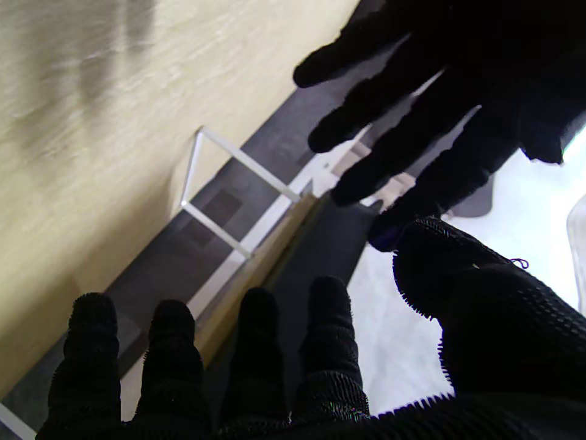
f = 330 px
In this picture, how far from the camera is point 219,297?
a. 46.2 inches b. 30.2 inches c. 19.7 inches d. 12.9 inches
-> c
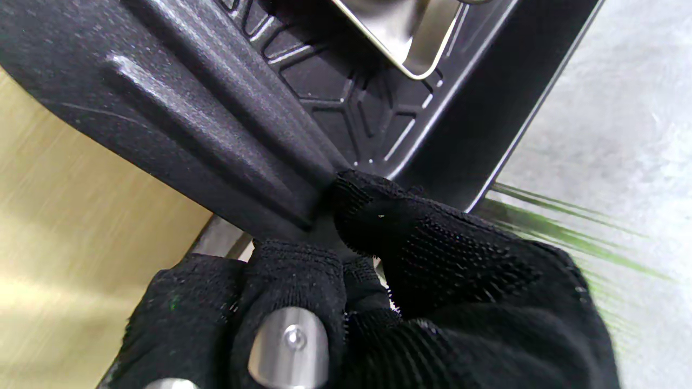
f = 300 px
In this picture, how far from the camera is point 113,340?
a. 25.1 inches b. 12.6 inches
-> b
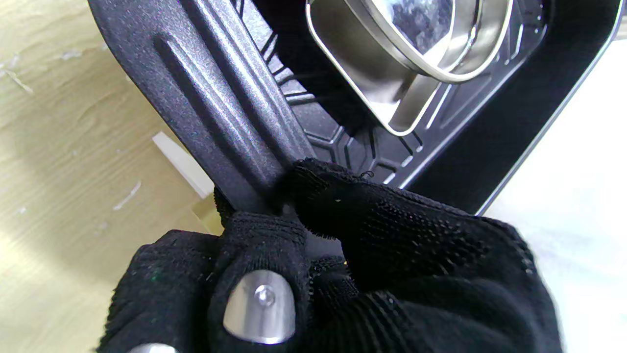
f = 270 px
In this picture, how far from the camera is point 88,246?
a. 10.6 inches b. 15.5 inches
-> a
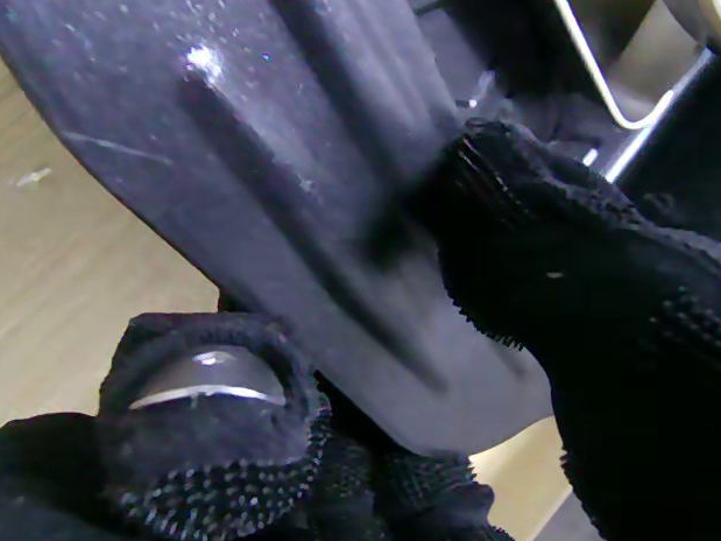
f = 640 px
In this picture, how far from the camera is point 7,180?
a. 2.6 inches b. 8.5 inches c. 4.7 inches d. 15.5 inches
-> c
